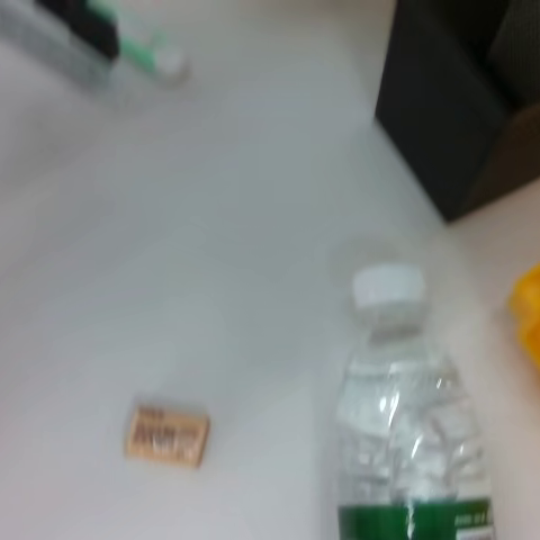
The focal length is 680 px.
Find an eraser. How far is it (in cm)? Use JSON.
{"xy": [167, 434], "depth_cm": 29.0}
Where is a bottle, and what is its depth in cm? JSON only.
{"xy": [401, 428], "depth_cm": 26.5}
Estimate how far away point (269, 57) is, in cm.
36.2
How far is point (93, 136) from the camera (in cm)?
34.5
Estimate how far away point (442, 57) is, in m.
0.254
